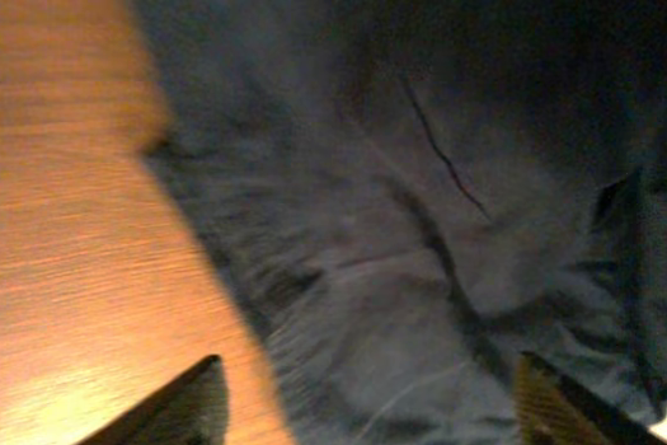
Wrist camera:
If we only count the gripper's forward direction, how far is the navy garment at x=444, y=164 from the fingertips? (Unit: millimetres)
About 111 millimetres.
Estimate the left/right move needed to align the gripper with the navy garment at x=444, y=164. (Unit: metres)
Right by 0.032 metres.
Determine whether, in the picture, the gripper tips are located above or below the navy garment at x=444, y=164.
Below.
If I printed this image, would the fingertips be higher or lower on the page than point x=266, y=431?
Higher.
